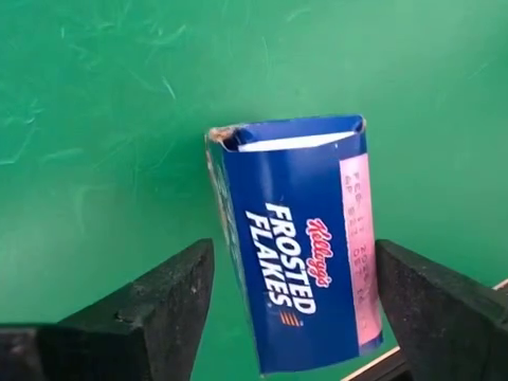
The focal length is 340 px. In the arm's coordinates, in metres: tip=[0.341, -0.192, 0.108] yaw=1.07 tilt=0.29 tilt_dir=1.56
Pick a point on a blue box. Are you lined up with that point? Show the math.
Blue box: at (294, 243)
Going straight down, the gripper lands at: (295, 253)
Gap right in the picture ≈ -0.008 m
Gap up in the picture ≈ 0.012 m
Picture right, in the arm's axes = (cos(yaw), sin(yaw)) = (cos(1.07), sin(1.07)) = (0.480, 0.877)
Picture up, in the arm's axes = (-sin(yaw), cos(yaw)) = (-0.877, 0.480)
Move = gap right * picture right + gap up * picture up = -0.008 * (0.480, 0.877) + 0.012 * (-0.877, 0.480) = (-0.014, -0.001) m
Goal = tip + move = (0.341, -0.192) + (-0.014, -0.001) = (0.327, -0.193) m
Distance to move = sqrt((-0.014)^2 + (-0.001)^2) = 0.014 m
Lined up (within 0.02 m)? 0.014 < 0.02, so yes
